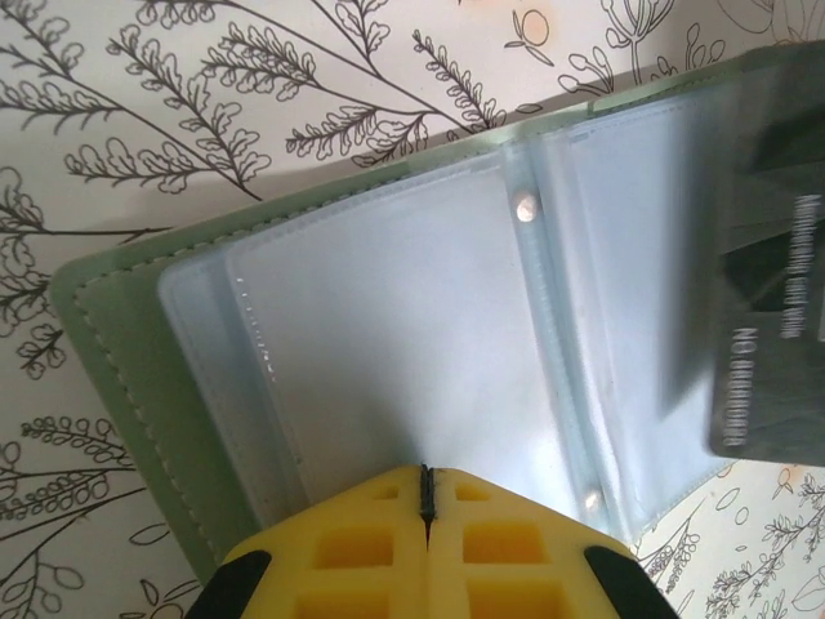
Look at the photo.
For alignment with the black VIP card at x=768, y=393, would you move the gripper left or right?
Right
How far ahead, along the approach direction, is the black VIP card from the gripper fingers?
2.1cm
What's the image-vertical offset of the black VIP card from the gripper's line in the wrist camera?
Up: 0.8cm
